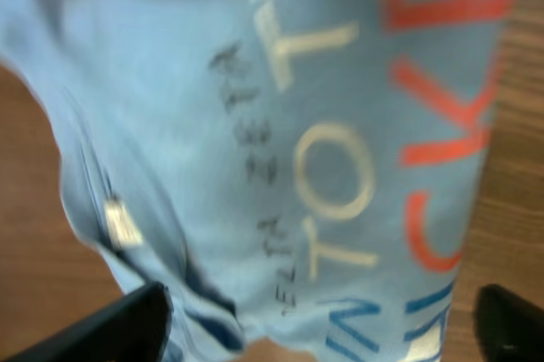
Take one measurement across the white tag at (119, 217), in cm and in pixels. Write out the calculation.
Real span ~ 3.4 cm
Edges: (113, 199), (129, 247)
Span in the image = sqrt((129 - 113)**2 + (247 - 199)**2) = 51 px
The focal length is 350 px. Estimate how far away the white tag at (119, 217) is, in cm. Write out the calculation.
Depth = focal length * real span / span in the image = 350 * 3.4 / 51 = 23.3 cm
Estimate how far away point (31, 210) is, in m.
0.234
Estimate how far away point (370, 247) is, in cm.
20.5
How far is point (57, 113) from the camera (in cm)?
19.9
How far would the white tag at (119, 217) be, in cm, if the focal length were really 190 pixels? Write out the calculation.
Depth = focal length * real span / span in the image = 190 * 3.4 / 51 = 12.7 cm
